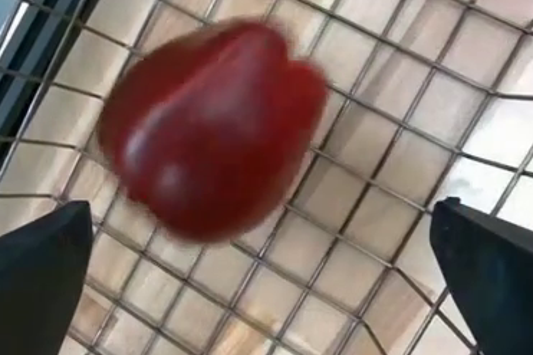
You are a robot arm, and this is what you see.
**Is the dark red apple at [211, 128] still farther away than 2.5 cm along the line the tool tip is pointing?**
Yes

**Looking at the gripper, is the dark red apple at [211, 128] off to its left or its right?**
left

